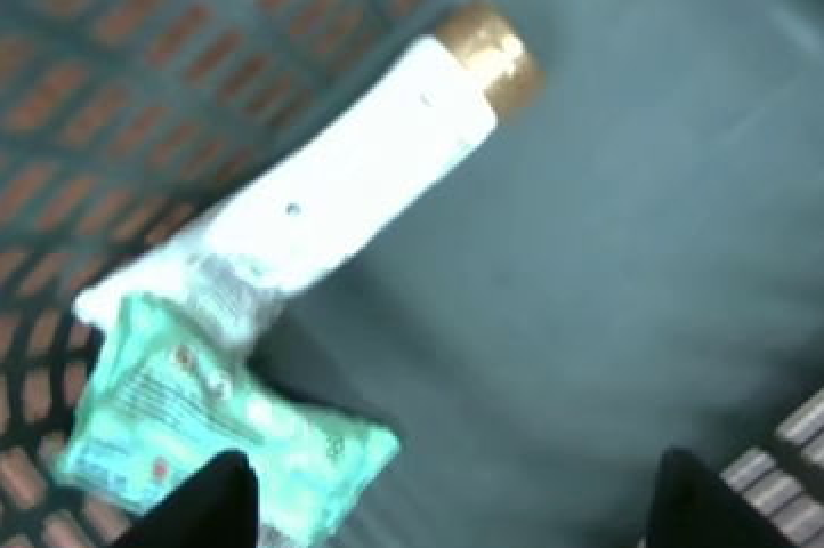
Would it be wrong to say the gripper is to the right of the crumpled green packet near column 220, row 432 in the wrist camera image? No.
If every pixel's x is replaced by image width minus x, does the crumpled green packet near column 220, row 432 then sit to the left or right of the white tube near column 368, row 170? Right.
